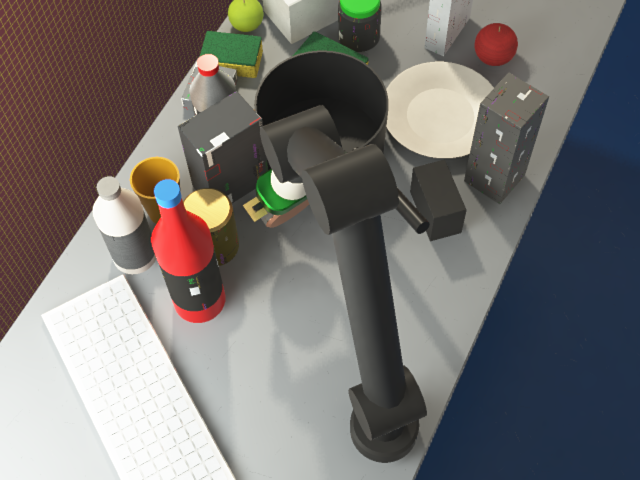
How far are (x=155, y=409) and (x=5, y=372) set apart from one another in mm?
229

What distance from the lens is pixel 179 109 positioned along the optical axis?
1567 millimetres

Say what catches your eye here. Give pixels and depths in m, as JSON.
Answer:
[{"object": "sponge", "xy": [235, 51], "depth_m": 1.576}]

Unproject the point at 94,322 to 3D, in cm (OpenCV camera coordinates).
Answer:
(-32.1, 11.8, 136.6)

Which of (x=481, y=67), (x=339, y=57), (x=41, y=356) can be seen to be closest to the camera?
(x=41, y=356)

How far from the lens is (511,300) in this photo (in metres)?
2.181

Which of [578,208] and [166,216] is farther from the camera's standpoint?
[578,208]

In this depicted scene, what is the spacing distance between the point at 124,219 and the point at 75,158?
76.6 cm

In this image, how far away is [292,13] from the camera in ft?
5.133

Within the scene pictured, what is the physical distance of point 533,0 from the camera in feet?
5.466

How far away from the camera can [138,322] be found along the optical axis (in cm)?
136.8

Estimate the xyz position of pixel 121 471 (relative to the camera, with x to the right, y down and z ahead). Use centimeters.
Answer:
(-26.2, 30.5, 126.5)

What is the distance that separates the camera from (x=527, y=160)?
1.444 m

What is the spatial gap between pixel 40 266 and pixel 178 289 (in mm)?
863

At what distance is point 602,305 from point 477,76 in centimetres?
83.0

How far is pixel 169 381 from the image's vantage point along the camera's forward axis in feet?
4.334

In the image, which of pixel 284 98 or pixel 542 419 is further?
pixel 542 419

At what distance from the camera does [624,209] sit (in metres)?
2.291
